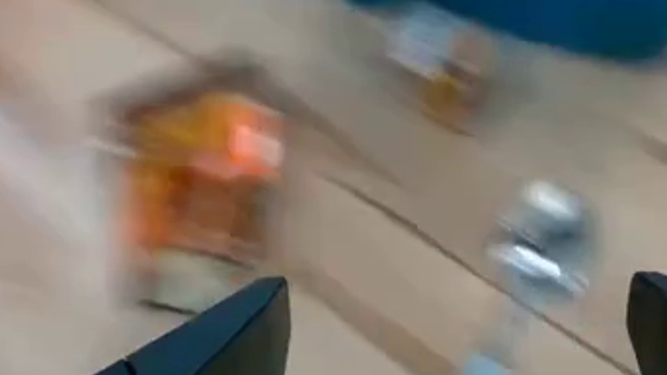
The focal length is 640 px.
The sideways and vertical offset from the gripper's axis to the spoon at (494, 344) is 1.8 centimetres right and 7.6 centimetres down.
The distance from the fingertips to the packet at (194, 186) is 17.9 centimetres.
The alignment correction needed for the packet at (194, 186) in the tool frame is 10.0 centimetres left and 2.9 centimetres down.
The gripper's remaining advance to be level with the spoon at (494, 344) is 10.4 centimetres.
